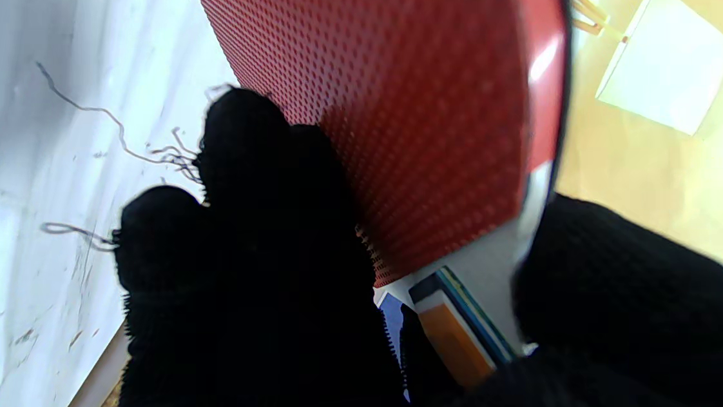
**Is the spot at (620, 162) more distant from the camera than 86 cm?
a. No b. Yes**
a

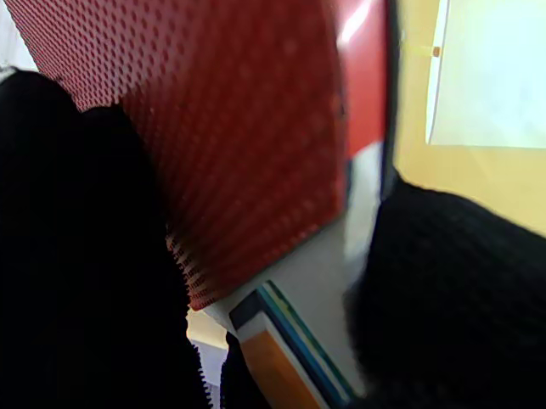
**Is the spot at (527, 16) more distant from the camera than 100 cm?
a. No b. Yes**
a

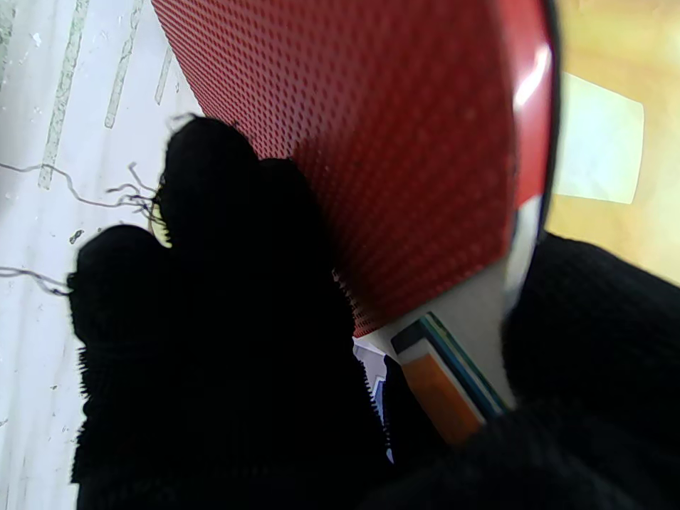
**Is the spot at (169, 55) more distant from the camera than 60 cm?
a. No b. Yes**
a

